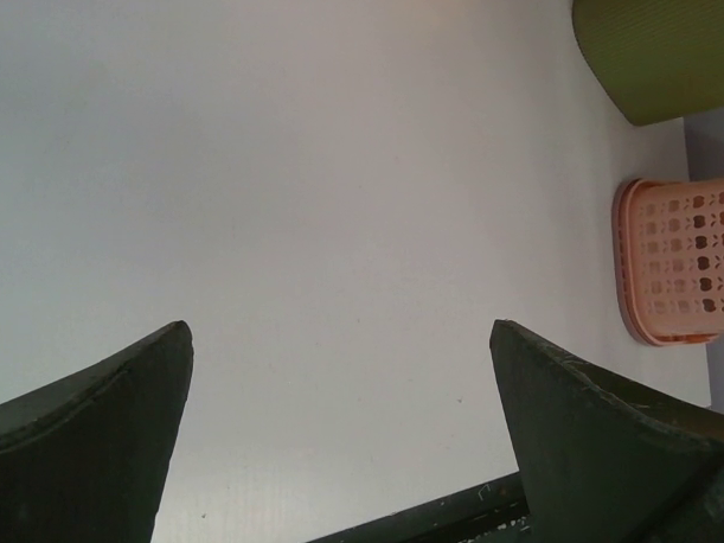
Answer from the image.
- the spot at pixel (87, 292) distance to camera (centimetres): 25
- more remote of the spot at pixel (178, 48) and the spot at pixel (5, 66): spot at pixel (178, 48)
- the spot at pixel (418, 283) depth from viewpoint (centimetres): 39
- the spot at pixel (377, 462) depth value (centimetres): 35
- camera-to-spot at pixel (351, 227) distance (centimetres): 35
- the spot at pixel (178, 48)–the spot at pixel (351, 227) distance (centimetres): 15
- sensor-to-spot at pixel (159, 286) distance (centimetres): 27
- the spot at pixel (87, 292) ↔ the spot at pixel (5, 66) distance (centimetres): 11
